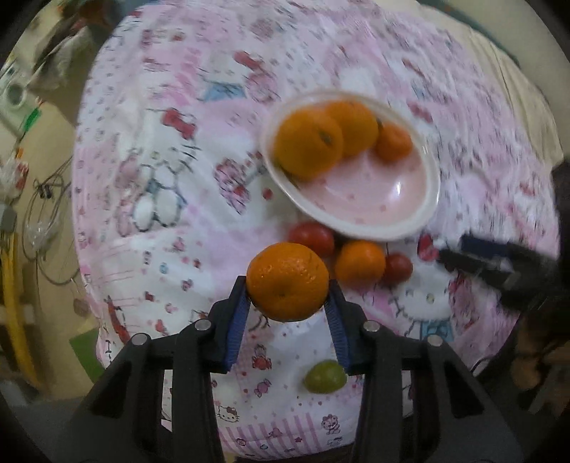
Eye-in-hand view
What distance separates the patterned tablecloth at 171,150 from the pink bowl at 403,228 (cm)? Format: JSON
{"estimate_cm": 22}

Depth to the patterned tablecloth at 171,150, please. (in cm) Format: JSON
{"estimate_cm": 18}

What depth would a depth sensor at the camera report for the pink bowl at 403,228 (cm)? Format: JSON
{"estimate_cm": 18}

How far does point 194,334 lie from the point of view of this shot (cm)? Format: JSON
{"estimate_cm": 7}

